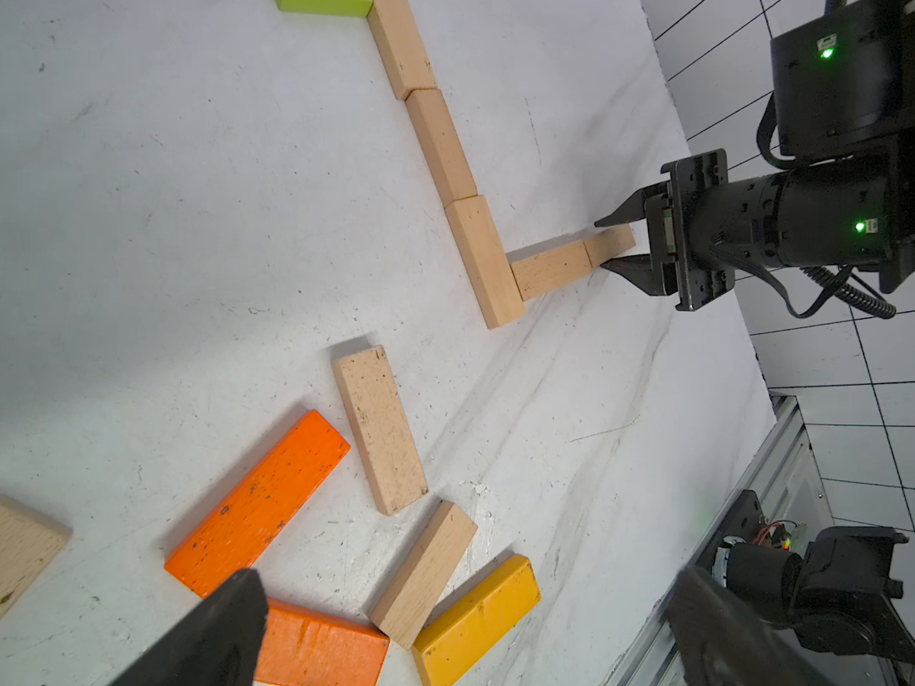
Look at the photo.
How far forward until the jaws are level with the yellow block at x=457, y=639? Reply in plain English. The yellow block at x=457, y=639 is 88 millimeters ahead.
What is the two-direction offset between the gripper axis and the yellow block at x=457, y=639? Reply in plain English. That's 1 millimeter right and 170 millimeters down.
